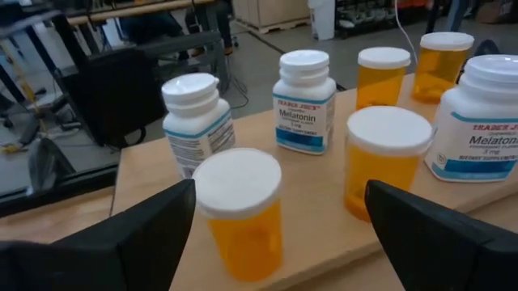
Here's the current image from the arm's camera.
Q: If a portrait-mode effect kept the foreground crisp and blurred the background, which of the white bottle at (304, 89) or the white cap at (238, 176) would end up blurrier?
A: the white bottle
Q: Does the white bottle at (304, 89) miss out on being the less distant of it and the white cap at (238, 176) from the lens?
A: yes
